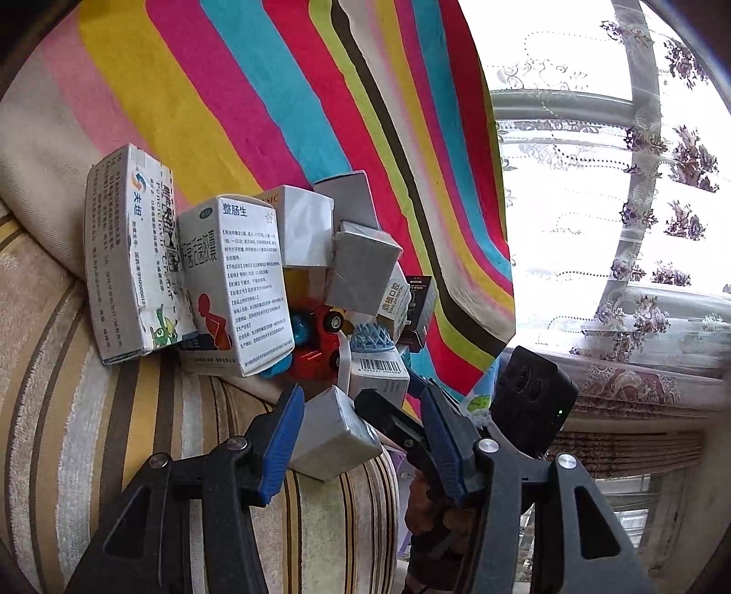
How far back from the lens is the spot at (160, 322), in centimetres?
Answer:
Estimated at 7.2 cm.
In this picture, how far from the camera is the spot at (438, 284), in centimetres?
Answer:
About 50.1 cm from the camera.
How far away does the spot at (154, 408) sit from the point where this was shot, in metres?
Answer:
The depth is 0.076 m.
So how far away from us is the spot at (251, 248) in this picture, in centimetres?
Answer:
Around 10.0 cm.
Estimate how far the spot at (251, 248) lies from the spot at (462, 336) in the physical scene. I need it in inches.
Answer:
21.3 in or so.
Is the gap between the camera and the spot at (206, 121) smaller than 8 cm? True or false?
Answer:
False.
